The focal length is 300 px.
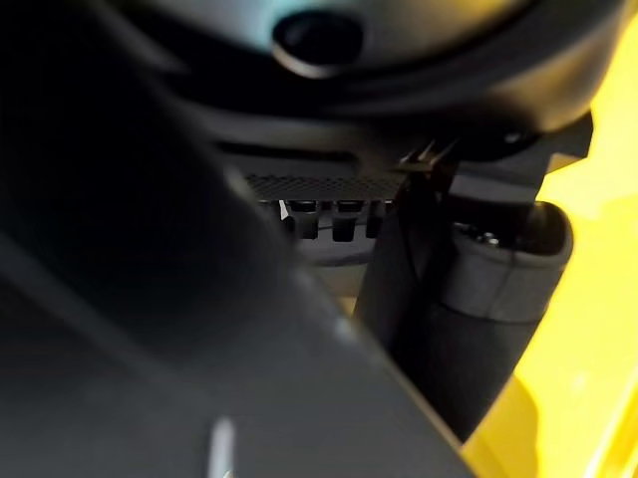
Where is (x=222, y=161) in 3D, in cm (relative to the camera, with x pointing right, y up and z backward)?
(-2.2, 1.8, -6.0)

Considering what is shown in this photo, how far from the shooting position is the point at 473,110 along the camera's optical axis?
0.181 feet

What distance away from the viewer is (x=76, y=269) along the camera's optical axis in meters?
0.042

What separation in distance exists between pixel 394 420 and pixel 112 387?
0.177 ft

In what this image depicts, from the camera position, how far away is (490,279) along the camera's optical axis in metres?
0.066

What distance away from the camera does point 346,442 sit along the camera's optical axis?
61 millimetres

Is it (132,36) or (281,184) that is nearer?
(132,36)

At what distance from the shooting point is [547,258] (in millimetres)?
65

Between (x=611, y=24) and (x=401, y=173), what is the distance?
0.043 meters

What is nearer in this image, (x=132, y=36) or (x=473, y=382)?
(x=132, y=36)

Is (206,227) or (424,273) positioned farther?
(424,273)

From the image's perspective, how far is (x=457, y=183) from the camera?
0.218 ft

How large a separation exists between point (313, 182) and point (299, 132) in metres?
0.020

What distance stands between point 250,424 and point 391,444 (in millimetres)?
31

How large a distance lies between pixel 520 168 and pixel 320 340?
0.184ft

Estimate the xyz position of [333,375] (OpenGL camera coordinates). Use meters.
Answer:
(0.000, -0.025, -0.061)

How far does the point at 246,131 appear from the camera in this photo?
61mm

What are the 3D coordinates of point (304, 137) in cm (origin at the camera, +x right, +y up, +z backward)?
(-0.6, 2.4, -6.5)

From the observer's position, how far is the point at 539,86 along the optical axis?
2.02 inches

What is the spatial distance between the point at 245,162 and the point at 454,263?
0.053 metres

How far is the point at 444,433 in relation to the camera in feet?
0.241
